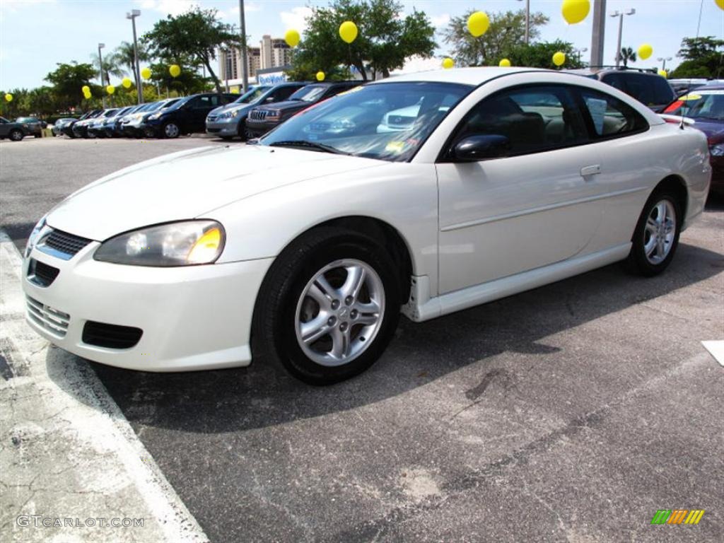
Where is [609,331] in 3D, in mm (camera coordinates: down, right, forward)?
(348, 1438, 3648)

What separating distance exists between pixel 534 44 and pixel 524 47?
316 inches

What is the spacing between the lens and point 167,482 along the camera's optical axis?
223cm

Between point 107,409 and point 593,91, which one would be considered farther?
point 593,91

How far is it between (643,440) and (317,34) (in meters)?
37.5

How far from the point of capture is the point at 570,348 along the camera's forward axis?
3.40 meters

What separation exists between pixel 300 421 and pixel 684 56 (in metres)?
65.7

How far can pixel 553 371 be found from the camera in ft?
10.2

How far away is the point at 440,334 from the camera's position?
3604 millimetres

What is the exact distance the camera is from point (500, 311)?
3.95 m

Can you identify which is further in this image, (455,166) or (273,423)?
(455,166)

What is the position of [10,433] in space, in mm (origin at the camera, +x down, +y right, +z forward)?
(649, -1411, 2520)

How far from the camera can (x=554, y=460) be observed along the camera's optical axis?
2375 mm

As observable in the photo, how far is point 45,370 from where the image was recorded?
3057 millimetres

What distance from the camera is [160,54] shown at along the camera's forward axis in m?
38.3

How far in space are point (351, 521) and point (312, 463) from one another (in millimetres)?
362

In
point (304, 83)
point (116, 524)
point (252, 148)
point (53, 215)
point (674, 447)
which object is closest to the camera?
point (116, 524)

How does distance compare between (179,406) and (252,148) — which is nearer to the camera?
(179,406)

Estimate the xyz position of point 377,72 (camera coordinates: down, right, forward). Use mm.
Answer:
(-12589, 1006, 39656)

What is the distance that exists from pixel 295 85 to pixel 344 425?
15.5 meters

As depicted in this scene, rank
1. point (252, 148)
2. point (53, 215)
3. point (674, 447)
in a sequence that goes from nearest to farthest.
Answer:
point (674, 447)
point (53, 215)
point (252, 148)

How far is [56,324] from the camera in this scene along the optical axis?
8.79 feet

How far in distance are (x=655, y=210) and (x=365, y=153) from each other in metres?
2.39
